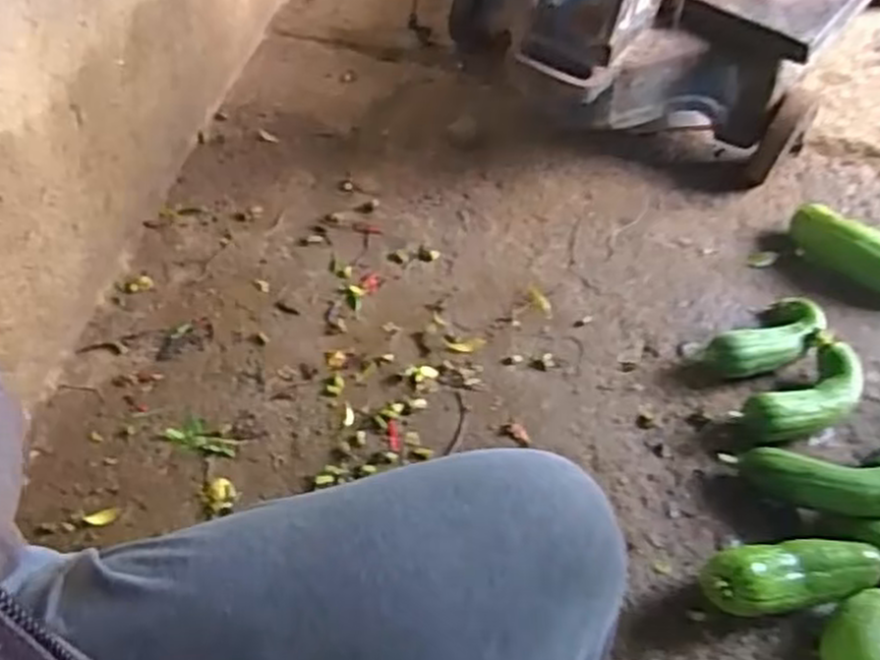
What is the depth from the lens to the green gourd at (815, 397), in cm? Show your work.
Edges: (748, 443), (856, 354)
True span across the view ≈ 15.9 cm
Span in the image = √((856 − 748)² + (443 − 354)²) = 140 px
Focal length ≈ 780 px
Depth = focal length × true span / span in the image = 780 × 15.9 / 140 = 88.6 cm
